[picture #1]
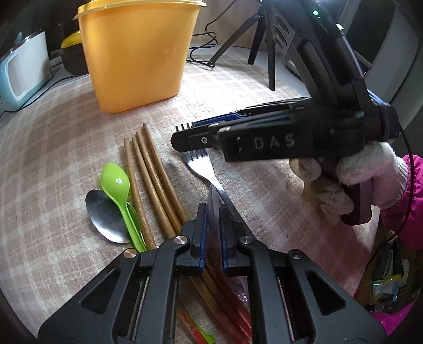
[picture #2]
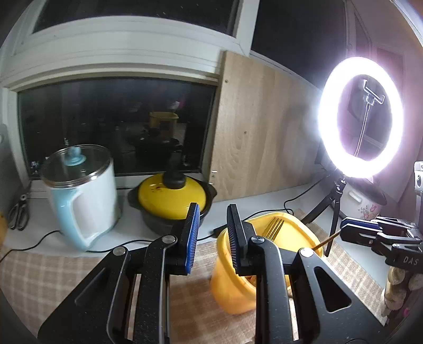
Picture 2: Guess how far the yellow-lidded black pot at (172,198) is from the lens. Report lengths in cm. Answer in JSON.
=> {"result_cm": 29.8}
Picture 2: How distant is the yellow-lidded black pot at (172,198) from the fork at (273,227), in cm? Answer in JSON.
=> {"result_cm": 18.9}
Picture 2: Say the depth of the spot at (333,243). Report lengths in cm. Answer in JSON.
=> {"result_cm": 34.8}
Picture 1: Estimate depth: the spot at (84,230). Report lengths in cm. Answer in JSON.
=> {"result_cm": 9.6}
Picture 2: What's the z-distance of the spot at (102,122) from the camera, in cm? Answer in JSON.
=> {"result_cm": 35.2}
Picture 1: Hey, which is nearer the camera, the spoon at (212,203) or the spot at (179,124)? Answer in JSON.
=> {"result": "spoon at (212,203)"}
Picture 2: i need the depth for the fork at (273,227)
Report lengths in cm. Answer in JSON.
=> {"result_cm": 24.0}
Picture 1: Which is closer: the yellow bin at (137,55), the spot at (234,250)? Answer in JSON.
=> {"result": "spot at (234,250)"}
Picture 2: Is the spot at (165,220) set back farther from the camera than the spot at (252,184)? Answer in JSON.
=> {"result": false}
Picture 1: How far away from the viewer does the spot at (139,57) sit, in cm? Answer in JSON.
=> {"result_cm": 12.7}
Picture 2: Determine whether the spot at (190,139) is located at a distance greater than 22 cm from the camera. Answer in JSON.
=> {"result": true}
